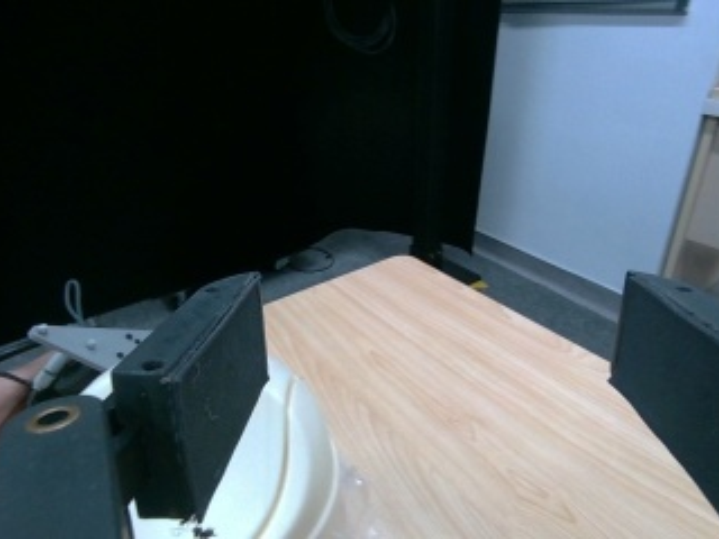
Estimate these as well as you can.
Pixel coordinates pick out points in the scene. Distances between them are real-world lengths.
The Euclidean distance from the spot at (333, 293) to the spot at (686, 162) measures 3.9 ft.
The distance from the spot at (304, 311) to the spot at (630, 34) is 4.2 ft.
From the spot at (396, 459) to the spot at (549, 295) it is 4.8 ft.
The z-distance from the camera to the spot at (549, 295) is 5.6 ft.
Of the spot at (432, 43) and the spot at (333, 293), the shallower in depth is the spot at (333, 293).
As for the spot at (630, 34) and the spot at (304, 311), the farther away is the spot at (630, 34).
